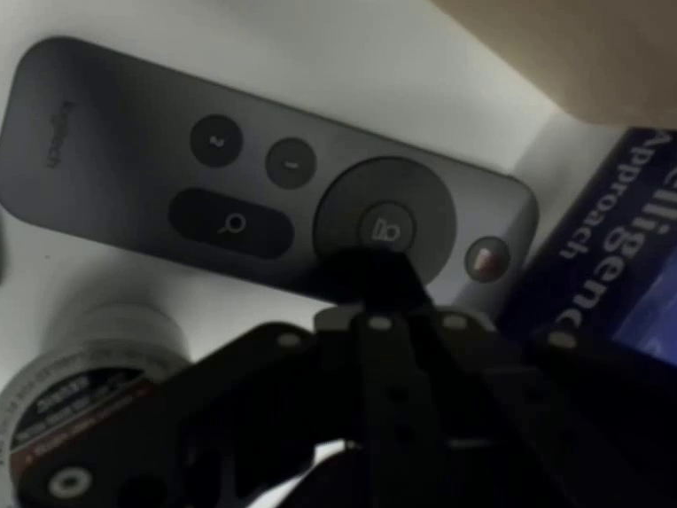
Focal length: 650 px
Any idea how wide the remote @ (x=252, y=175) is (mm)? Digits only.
47
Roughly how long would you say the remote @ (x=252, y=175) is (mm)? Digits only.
143
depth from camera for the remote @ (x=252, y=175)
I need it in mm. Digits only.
168
